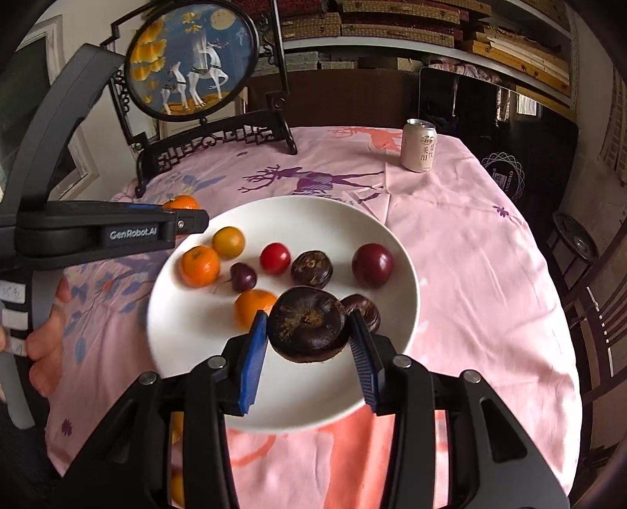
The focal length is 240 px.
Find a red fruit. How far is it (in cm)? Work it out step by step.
Position in the image: (275, 259)
Endpoints: (264, 269), (286, 247)
Size in pixels = √((286 - 264)² + (269 - 247)²) = 31 px
True size ≈ 3.1 cm
Distance from the camera = focal length × true size / size in pixels = 240 × 3.1 / 31 = 24.0 cm
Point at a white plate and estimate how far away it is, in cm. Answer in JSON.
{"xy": [190, 324], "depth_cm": 21.0}
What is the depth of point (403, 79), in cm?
79.8
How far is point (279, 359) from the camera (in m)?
0.18
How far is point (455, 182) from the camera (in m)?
0.35
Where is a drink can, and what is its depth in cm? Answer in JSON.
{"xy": [419, 133], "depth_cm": 34.0}
